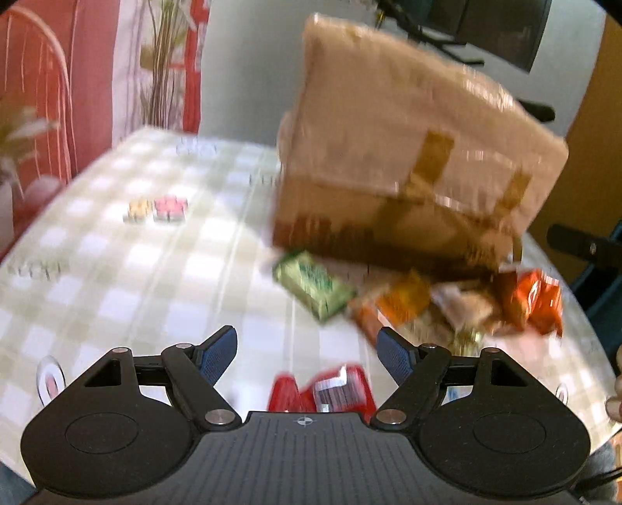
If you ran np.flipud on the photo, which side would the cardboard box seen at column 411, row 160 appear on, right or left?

right

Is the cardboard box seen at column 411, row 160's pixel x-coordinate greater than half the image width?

yes

